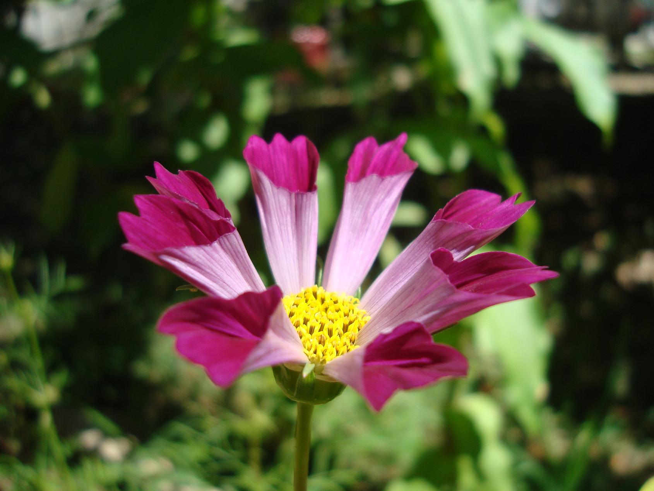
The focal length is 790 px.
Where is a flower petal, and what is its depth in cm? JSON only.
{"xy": [453, 291], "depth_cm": 11.8}
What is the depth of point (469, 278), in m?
0.125
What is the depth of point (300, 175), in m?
0.142
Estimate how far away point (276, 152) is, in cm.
14.0
